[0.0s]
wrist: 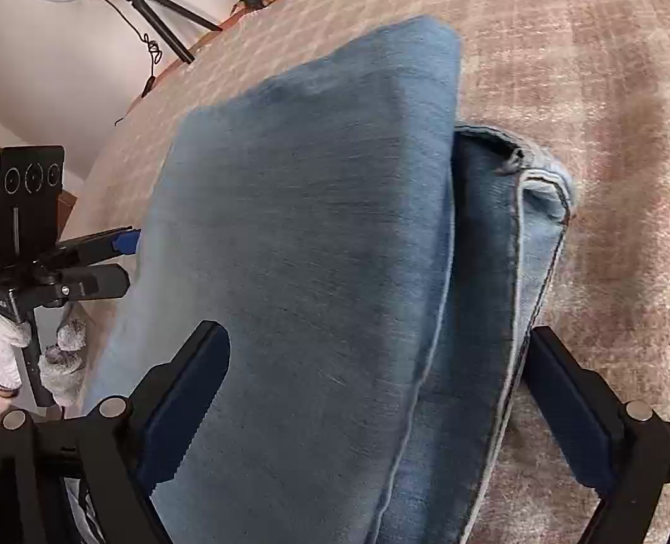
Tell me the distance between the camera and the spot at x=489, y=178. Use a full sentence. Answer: The distance between the lens and the spot at x=489, y=178 is 9.2cm.
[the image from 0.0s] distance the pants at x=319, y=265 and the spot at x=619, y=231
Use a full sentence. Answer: The straight-line distance between the pants at x=319, y=265 and the spot at x=619, y=231 is 9.8cm.
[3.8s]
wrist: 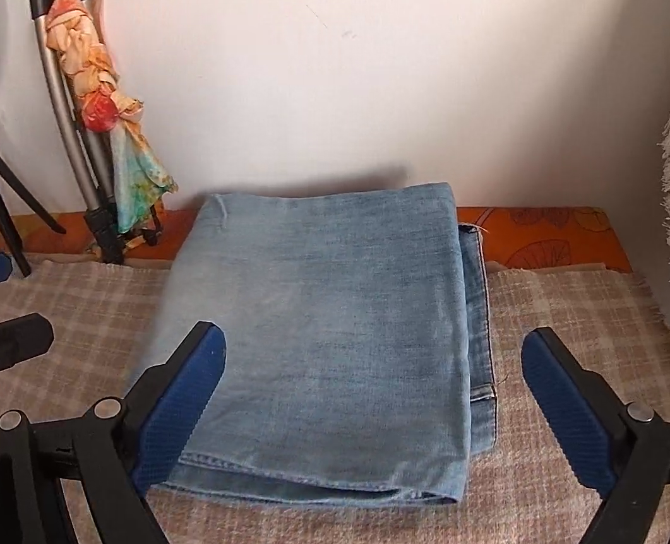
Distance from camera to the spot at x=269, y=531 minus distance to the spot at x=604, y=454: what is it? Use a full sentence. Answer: The front-to-back separation from the spot at x=604, y=454 back to the spot at x=269, y=531 is 14.5cm.
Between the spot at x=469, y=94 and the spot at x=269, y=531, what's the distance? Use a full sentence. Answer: From the spot at x=469, y=94 to the spot at x=269, y=531 it is 36.1cm.
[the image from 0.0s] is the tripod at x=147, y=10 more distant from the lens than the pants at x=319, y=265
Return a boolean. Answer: true
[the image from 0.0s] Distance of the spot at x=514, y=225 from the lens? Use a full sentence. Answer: The distance from the camera to the spot at x=514, y=225 is 8.5cm.
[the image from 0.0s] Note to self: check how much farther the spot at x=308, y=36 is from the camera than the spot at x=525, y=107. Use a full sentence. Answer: Along the viewing axis, the spot at x=308, y=36 lies beyond the spot at x=525, y=107 by 15.6cm.
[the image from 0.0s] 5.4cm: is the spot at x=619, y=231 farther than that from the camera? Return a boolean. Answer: true
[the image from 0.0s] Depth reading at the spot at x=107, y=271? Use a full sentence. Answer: In camera coordinates, the spot at x=107, y=271 has a depth of 22.5cm.
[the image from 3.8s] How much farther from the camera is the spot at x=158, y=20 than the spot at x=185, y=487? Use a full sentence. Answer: Along the viewing axis, the spot at x=158, y=20 lies beyond the spot at x=185, y=487 by 5.2cm.
